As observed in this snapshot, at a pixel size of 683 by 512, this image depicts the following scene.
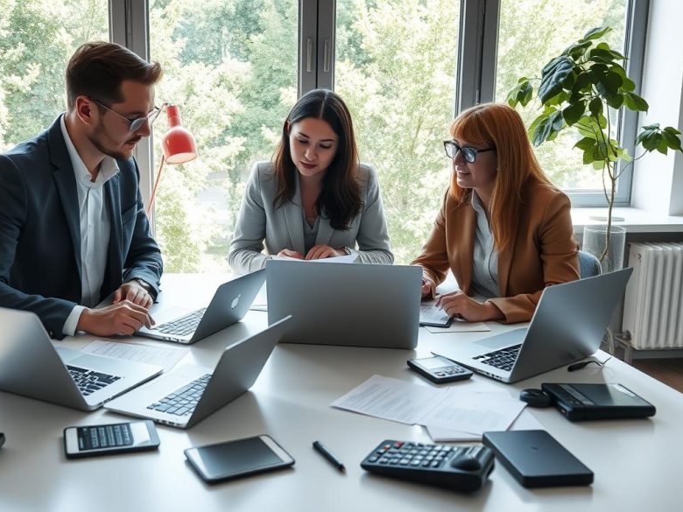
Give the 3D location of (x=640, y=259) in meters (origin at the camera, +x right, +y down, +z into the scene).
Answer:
(1.41, 0.02, 3.50)

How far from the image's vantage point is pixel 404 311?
64.2 inches

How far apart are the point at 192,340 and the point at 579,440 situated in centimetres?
86

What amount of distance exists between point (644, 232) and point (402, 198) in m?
1.16

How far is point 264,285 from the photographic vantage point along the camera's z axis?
6.81 feet

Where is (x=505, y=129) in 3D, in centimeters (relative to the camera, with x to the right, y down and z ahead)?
(49, -37, 218)

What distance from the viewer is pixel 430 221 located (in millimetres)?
3694

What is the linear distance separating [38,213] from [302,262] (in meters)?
0.75

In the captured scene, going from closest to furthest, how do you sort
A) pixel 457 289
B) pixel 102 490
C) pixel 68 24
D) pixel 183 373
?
1. pixel 102 490
2. pixel 183 373
3. pixel 457 289
4. pixel 68 24

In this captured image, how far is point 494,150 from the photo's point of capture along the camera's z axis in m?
2.20

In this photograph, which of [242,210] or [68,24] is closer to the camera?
[242,210]

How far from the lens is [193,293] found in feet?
6.96

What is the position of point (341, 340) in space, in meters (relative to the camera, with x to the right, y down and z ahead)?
(0.00, 0.20, 1.68)

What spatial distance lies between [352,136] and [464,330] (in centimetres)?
97

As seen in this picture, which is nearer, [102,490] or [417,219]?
[102,490]

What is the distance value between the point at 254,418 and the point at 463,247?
120cm

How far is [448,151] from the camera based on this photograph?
2206mm

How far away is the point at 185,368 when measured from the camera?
1.50 metres

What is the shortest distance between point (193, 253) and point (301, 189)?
1.16 meters

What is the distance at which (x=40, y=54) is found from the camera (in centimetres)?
324

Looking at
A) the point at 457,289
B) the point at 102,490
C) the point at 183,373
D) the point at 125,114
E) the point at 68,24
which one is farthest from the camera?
the point at 68,24

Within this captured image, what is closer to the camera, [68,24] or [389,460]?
[389,460]

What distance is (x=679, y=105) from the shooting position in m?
3.55
